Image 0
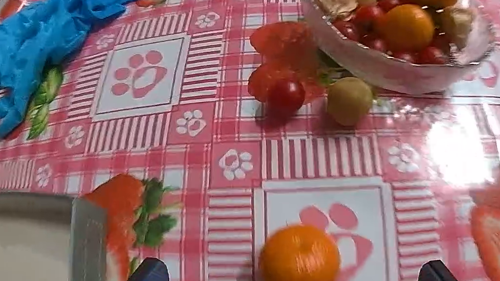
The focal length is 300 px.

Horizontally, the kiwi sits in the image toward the right.
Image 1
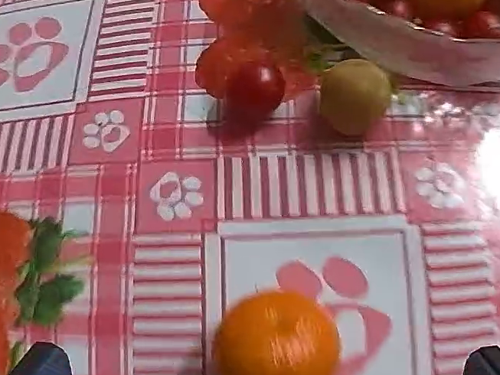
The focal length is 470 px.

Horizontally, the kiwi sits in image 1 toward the right.
